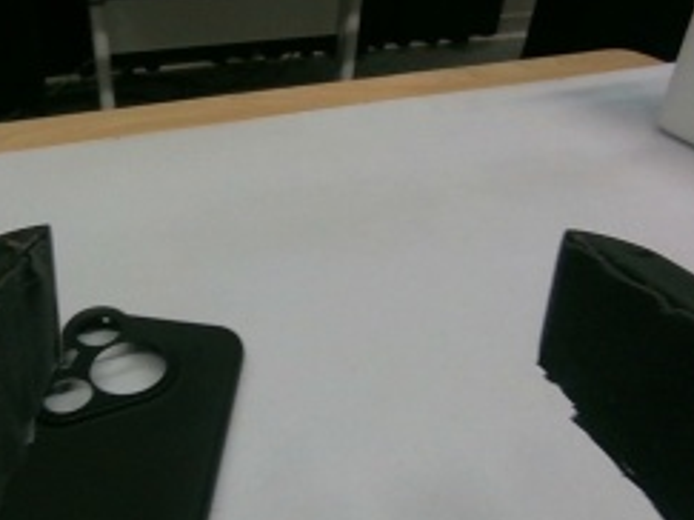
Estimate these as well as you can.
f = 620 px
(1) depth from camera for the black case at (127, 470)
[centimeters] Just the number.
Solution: 20
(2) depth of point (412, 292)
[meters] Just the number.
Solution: 0.31
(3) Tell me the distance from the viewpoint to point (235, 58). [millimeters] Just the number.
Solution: 2221
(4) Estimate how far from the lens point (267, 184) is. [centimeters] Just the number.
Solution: 38
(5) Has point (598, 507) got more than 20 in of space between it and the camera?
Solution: Nope
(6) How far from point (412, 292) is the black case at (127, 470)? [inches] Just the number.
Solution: 6
